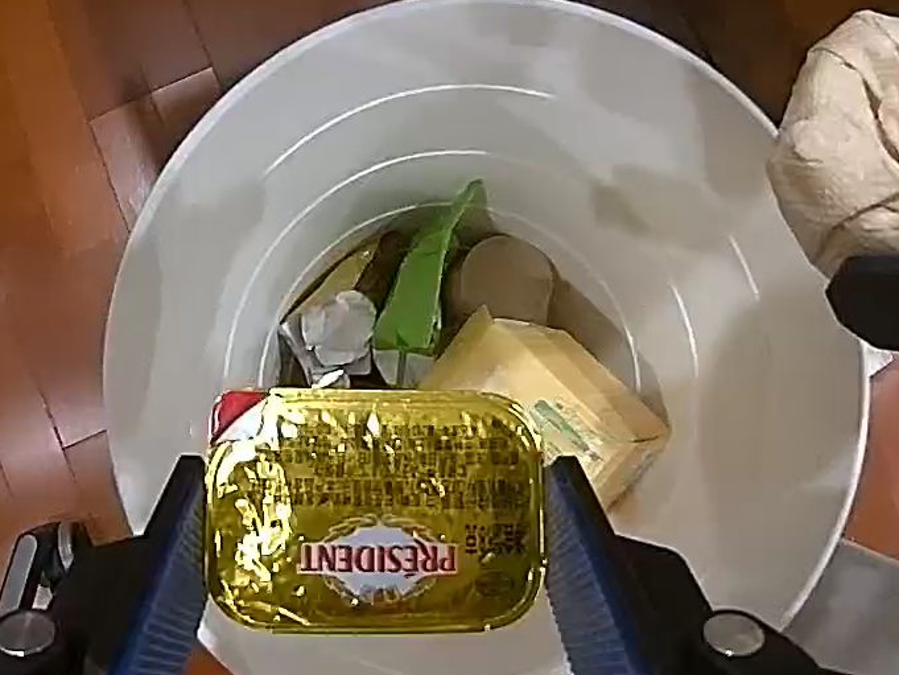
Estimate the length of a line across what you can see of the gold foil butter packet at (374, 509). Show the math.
Physical span ≈ 3.5 cm
Edges: (374, 390), (374, 636)
Apparent span = 636 − 390 = 246 px
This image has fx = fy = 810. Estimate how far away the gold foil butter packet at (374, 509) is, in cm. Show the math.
Depth = focal length × physical span / apparent span = 810 × 3.5 / 246 = 11.5 cm
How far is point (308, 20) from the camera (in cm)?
82.4
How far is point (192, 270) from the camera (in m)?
0.30
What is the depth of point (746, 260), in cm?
32.1
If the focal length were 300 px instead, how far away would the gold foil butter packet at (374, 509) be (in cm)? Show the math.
Depth = focal length × physical span / apparent span = 300 × 3.5 / 246 = 4.3 cm
